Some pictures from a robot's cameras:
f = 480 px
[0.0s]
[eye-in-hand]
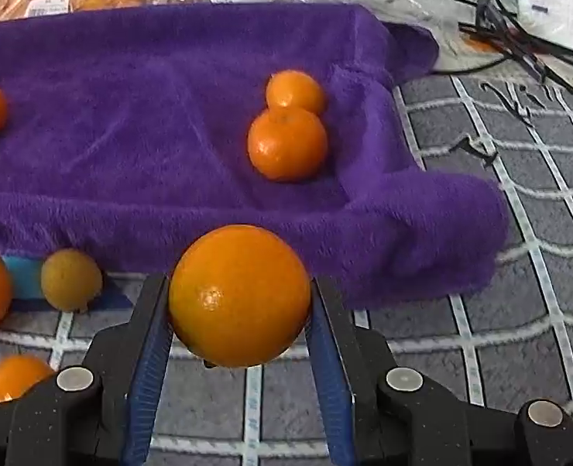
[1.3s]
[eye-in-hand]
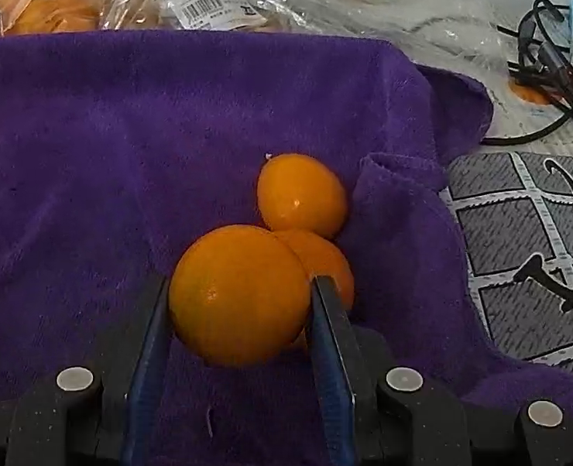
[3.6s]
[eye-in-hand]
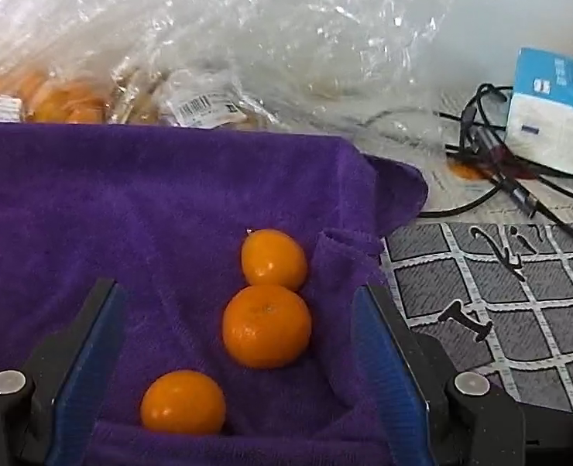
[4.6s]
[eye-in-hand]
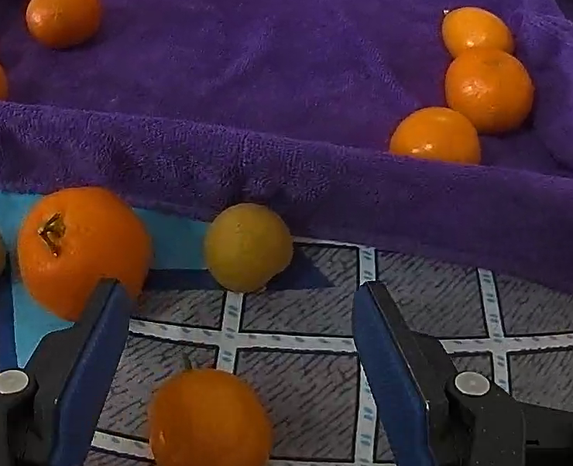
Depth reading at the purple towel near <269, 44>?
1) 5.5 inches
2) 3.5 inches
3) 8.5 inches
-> 3)
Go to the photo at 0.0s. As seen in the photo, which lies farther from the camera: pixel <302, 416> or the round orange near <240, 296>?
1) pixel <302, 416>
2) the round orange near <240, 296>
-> 1)
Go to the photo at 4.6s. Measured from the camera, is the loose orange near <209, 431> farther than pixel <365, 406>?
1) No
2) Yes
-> 1)
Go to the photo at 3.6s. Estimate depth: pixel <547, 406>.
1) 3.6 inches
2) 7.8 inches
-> 2)
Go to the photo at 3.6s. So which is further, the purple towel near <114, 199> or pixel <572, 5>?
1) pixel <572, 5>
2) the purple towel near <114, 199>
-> 1)
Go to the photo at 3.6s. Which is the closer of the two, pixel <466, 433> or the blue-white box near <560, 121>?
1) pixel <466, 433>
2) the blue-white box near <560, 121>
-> 1)
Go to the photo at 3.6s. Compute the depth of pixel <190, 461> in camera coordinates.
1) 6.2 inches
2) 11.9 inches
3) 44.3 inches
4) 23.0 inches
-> 1)
